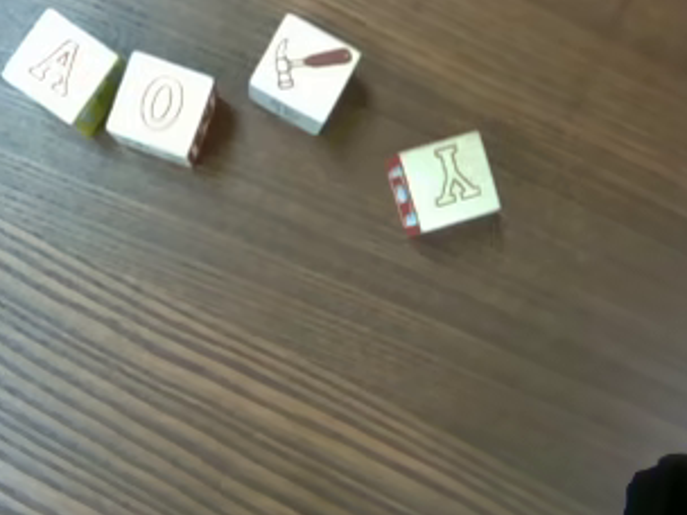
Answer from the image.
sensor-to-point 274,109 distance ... 27.2 centimeters.
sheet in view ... N.
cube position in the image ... 62,68
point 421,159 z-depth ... 26.0 centimeters.
